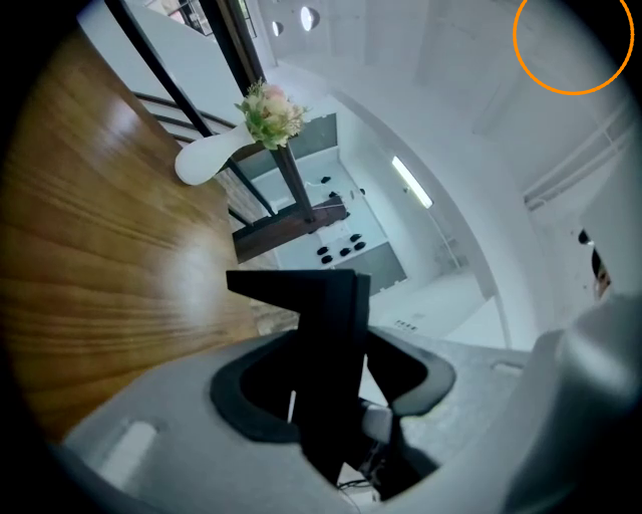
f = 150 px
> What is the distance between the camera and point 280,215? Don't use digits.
three feet
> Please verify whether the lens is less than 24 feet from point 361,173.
yes
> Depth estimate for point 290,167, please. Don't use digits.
two feet
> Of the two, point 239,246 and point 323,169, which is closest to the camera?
point 239,246
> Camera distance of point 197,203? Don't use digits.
one foot
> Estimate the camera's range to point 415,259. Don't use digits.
eleven feet
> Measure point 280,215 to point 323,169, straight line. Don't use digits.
thirteen feet
